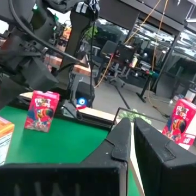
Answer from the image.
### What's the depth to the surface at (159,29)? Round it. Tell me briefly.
Estimated at 4.4 m.

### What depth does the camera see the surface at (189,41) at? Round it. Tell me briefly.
It's about 4.5 m away.

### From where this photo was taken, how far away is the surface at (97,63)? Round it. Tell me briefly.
The camera is 4.6 m from the surface at (97,63).

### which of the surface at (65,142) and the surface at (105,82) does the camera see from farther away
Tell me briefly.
the surface at (105,82)

